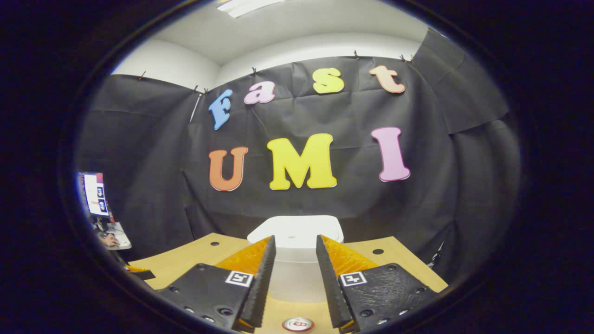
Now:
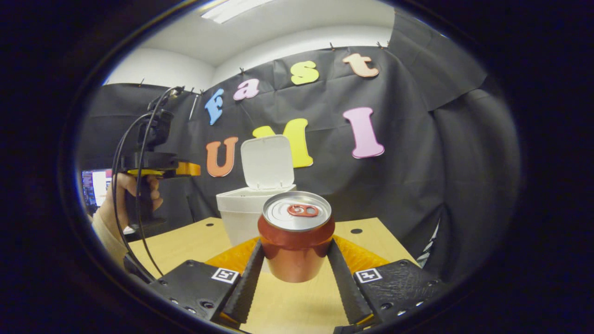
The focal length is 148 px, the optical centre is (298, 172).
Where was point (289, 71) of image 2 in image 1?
[310, 77]
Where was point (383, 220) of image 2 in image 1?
[399, 239]
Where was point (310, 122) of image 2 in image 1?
[335, 139]
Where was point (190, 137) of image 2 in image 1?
[190, 142]
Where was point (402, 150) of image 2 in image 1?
[422, 173]
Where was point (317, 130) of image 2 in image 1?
[342, 148]
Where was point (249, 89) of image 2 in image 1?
[263, 92]
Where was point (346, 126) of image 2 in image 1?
[373, 147]
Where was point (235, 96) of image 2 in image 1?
[245, 99]
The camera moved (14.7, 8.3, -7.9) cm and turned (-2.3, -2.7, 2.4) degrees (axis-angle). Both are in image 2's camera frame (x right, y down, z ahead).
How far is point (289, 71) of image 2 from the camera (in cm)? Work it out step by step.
In image 1: (310, 77)
Lens distortion: too large to triangulate
Estimated depth ≈ 83.6 cm
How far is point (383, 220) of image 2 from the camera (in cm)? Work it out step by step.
In image 1: (399, 239)
Lens distortion: too large to triangulate
Estimated depth ≈ 67.3 cm
